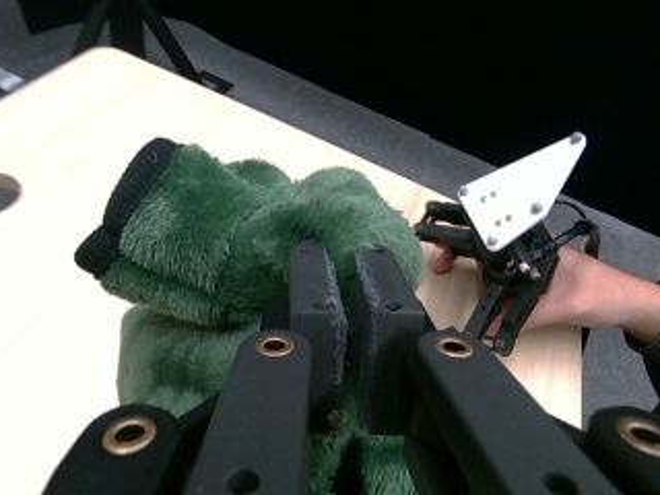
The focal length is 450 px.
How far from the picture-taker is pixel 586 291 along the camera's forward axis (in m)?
0.35

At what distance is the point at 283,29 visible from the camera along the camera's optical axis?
1.45 m

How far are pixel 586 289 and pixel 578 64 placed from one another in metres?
1.07

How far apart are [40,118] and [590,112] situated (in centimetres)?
131.8

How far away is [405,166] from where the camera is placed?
153.9cm

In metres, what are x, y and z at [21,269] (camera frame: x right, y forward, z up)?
(-0.234, 0.321, -0.016)

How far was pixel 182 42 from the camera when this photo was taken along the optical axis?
5.503 feet

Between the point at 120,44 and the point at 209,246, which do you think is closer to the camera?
the point at 209,246

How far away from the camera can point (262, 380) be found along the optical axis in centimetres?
6.3

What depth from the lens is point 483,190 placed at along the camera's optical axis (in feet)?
1.02

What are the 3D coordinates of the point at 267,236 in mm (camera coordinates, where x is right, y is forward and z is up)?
(-18, 123, 3)

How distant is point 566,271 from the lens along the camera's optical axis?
35.4cm

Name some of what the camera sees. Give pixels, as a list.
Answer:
- black knit cuff (122, 203)

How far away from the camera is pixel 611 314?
1.192ft

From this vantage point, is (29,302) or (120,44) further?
(120,44)

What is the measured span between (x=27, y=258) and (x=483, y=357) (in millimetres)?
363

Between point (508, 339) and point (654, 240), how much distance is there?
1.65m

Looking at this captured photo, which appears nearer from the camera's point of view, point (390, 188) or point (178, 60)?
point (390, 188)
